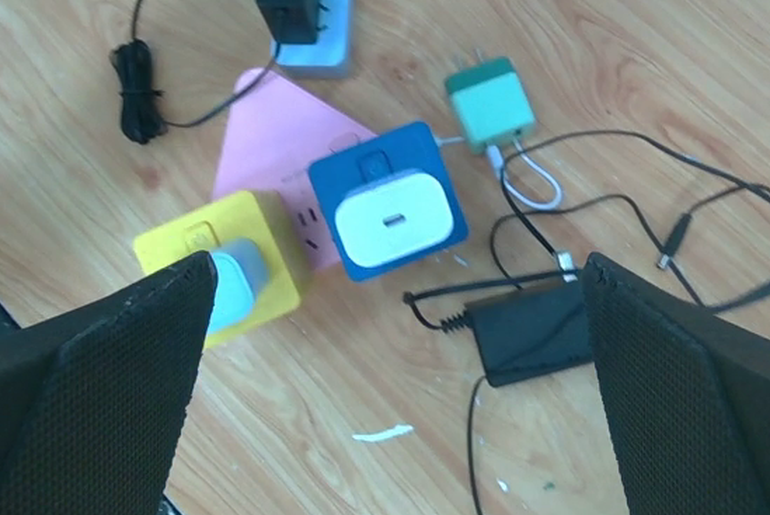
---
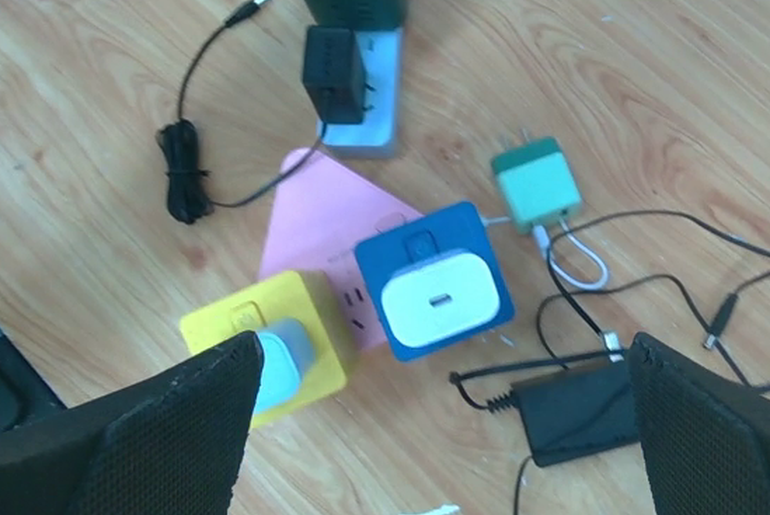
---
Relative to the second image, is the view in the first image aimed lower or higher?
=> Lower.
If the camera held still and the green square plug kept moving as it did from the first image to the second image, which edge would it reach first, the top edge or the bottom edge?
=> The bottom edge.
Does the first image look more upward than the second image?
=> No.
